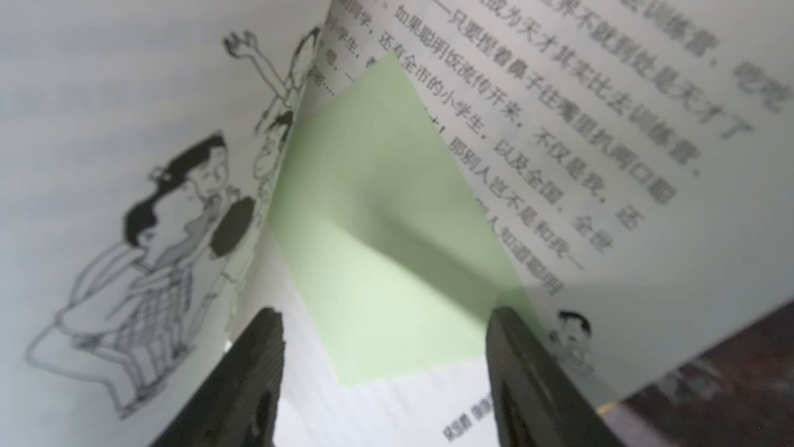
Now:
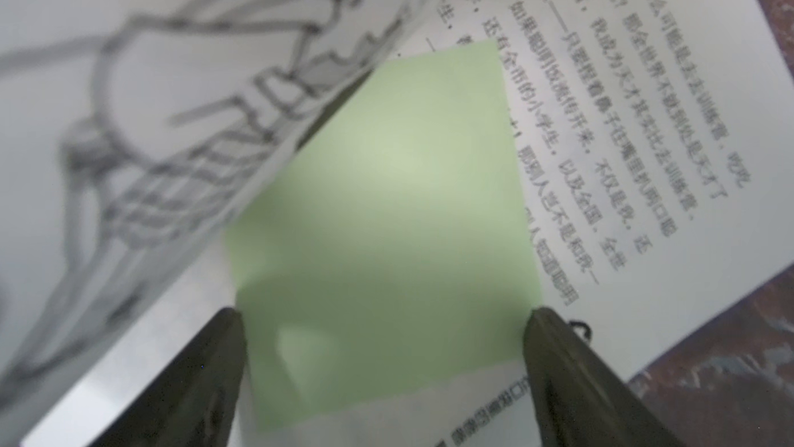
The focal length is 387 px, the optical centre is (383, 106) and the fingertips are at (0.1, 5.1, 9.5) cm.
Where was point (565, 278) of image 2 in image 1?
[542, 266]
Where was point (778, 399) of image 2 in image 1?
out of view
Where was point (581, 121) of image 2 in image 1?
[500, 95]
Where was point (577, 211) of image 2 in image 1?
[532, 192]
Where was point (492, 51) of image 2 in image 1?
[394, 62]
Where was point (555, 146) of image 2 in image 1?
[482, 129]
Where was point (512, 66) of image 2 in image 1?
[414, 68]
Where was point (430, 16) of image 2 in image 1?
[341, 51]
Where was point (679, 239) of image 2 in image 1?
[685, 201]
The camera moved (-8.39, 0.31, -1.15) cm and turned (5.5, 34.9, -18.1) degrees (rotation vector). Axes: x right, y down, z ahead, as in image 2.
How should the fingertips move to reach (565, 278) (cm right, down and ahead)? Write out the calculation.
In image 1: (542, 266)
Lens distortion: small
With the camera's turn undone = (542, 266) rotated by (-5.5, -34.9, 18.1) degrees = (236, 314)
Disparity in x = 236 − 565 = -329 px
Pixels from centre = 236 − 383 = -147 px
Depth = (focal length × move right − pixels from centre × move ahead) ÷ disparity = (387 × (-8.39) − (-147) × (-1.15)) ÷ (-329) = (-3246.93 − 169.05) ÷ (-329) = -3415.98 ÷ (-329) = 10.4 cm
Right of the camera ≈ 4.9 cm
Down from the camera ≈ 4.3 cm
Offset = (right, down, depth) − fingertips = (4.9, 4.3, 10.4) − (0.1, 5.1, 9.5) = (4.8, -0.8, 0.9) cm
Between the fingers? maybe
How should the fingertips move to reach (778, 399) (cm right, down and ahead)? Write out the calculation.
In image 1: out of view, so can't triangulate
Depth ≈ 10.6 cm
Right of the camera ≈ 10.9 cm
Down from the camera ≈ 7.5 cm
Offset = (right, down, depth) − fingertips = (10.9, 7.5, 10.6) − (0.1, 5.1, 9.5) = (10.8, 2.4, 1.1) cm
Between the fingers? no
